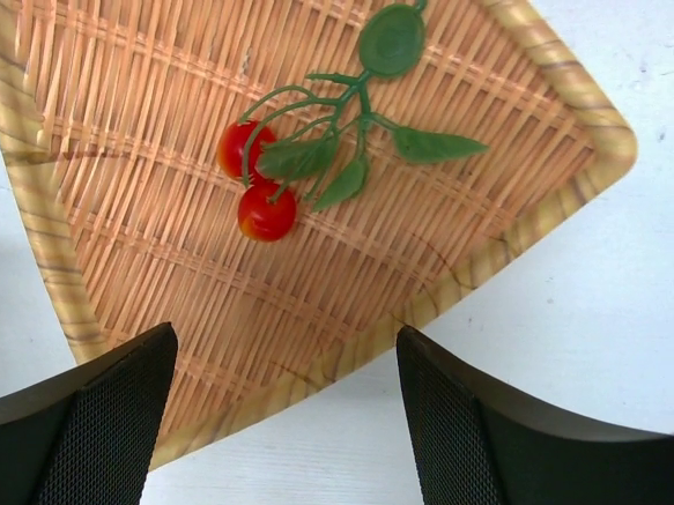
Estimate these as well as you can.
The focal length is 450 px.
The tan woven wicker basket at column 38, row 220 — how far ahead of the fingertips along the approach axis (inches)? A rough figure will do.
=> roughly 2 in
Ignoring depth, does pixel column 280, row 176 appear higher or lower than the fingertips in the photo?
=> higher
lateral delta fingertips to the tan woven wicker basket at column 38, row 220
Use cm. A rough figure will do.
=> 10 cm left
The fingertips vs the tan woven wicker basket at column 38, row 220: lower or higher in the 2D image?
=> lower
